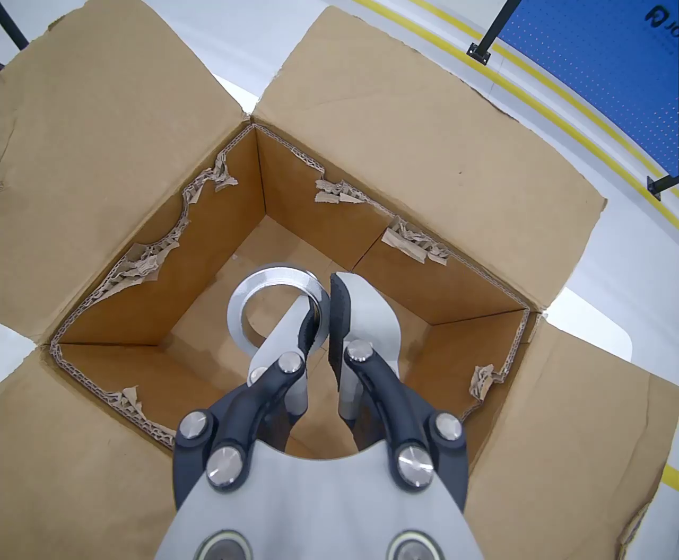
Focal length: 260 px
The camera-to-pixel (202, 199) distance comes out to 22 cm.
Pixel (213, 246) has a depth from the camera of 29 cm.
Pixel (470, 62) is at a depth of 145 cm.
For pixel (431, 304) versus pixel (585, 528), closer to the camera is pixel (585, 528).
